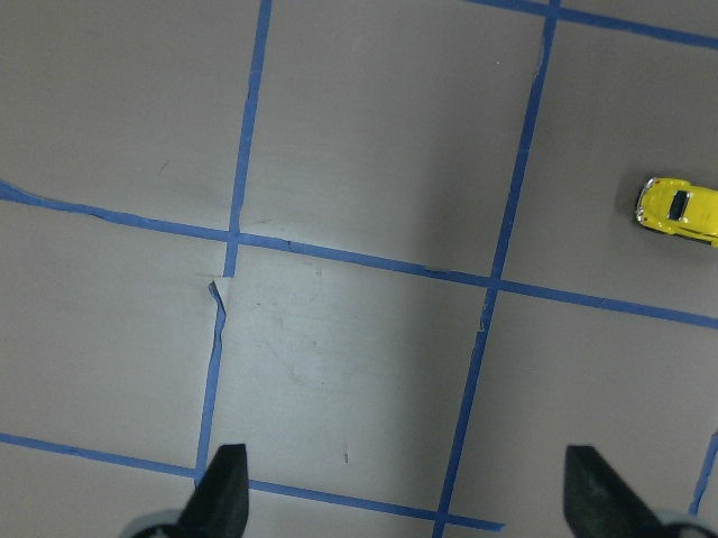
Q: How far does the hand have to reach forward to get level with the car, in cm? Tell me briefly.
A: The approach depth from the fingertips to the car is about 28.8 cm.
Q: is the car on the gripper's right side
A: Yes
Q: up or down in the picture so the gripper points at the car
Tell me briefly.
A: The gripper, to aim squarely at the car, must move in the image up.
